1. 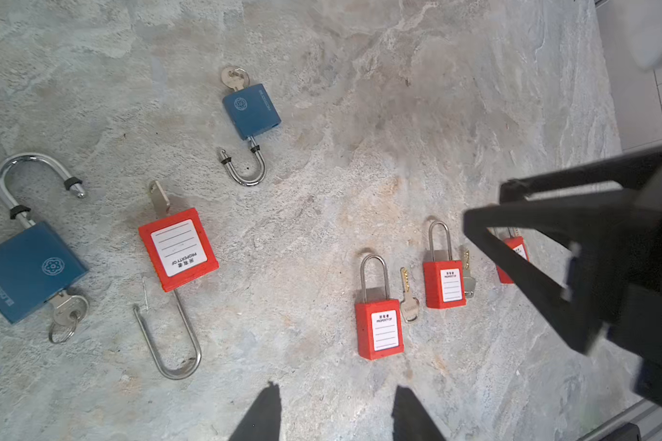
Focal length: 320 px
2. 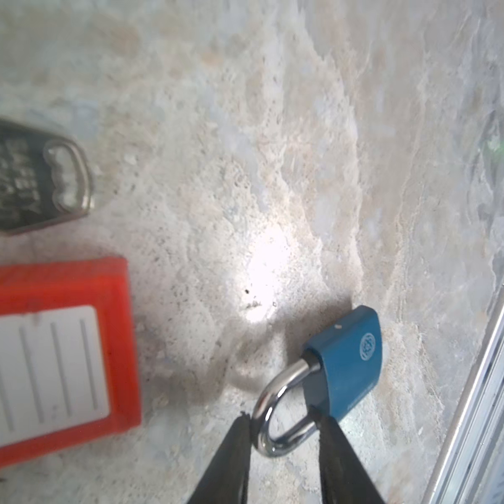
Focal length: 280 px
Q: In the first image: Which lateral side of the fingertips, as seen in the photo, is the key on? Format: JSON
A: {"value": "right"}
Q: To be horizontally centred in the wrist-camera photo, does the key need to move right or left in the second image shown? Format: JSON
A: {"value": "right"}
